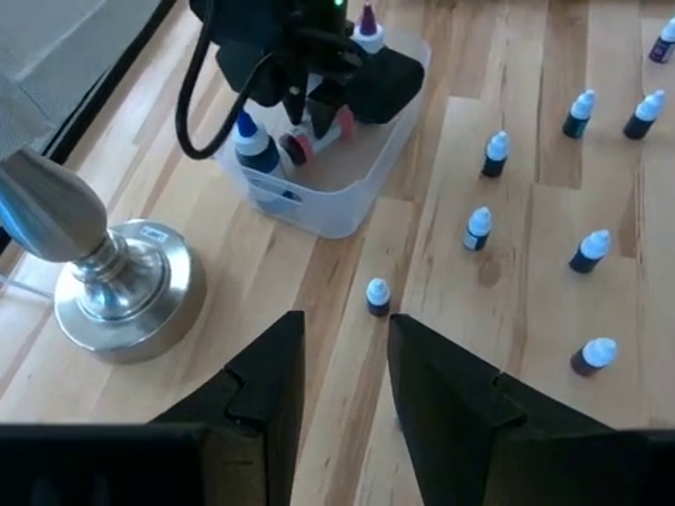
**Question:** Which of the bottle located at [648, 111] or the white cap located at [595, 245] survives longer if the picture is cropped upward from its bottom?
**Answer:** the bottle

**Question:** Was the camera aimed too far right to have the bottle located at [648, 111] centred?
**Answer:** no

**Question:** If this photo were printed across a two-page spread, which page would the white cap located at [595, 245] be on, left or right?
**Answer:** right

